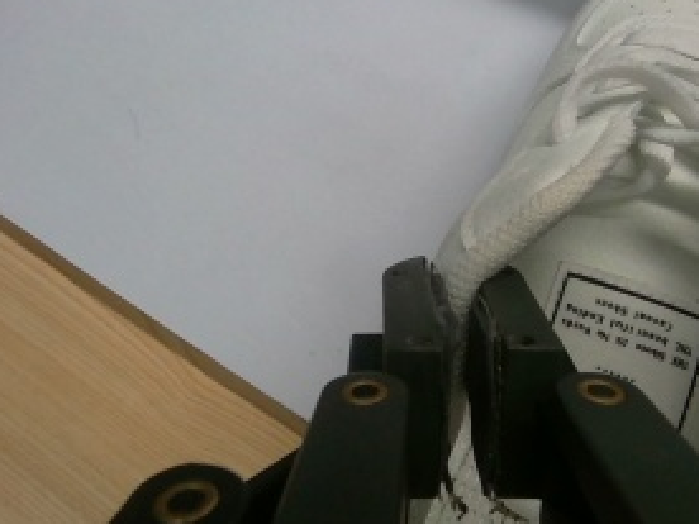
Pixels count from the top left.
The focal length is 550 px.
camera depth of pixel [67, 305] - 23cm
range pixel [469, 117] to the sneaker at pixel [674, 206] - 13cm
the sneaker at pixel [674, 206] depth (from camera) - 11cm
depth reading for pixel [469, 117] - 23cm
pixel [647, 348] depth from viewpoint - 11cm
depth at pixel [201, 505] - 6cm
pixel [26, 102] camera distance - 26cm
